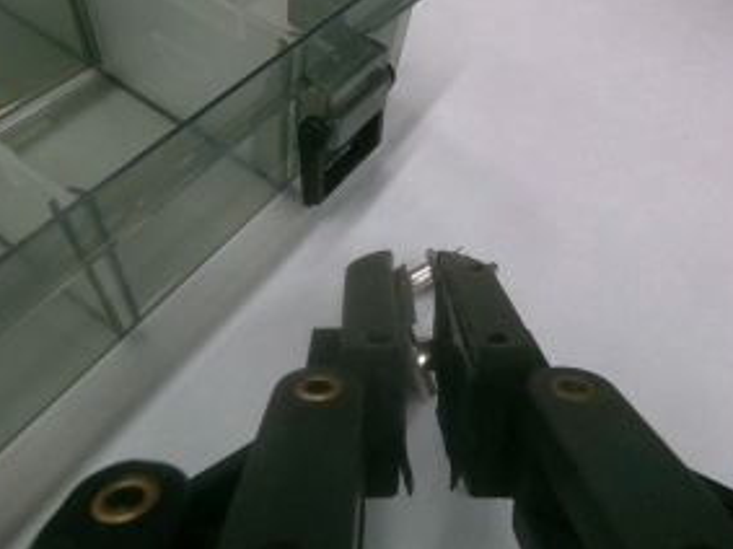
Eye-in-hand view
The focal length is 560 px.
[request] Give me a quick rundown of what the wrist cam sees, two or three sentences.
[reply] A dark two-fingered gripper reaches in from the bottom of the frame, with small shiny metal parts visible at its fingertips. A clear-walled container with a black clip-like piece on its side sits at the upper left. Everything rests on a plain whitish surface.
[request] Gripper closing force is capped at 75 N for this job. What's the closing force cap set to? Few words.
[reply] 75 N
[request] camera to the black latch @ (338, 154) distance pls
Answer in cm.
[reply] 11.9 cm
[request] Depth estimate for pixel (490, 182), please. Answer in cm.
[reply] 14.3 cm
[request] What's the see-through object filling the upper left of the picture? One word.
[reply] Container
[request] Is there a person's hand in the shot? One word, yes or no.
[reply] No
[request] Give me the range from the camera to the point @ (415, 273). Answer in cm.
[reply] 11.6 cm
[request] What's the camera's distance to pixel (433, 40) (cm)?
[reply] 17.1 cm
